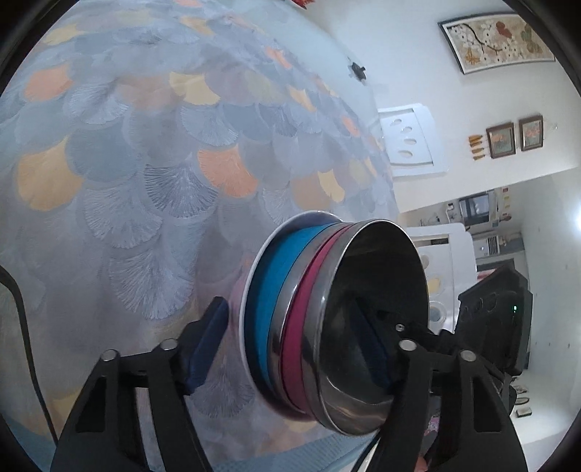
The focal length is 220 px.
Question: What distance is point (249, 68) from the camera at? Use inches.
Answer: 8.2 inches.

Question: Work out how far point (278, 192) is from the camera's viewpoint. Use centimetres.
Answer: 20.3 centimetres.

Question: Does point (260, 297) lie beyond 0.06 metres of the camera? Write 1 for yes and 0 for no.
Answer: 1

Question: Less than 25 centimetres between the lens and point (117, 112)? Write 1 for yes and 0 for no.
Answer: 1

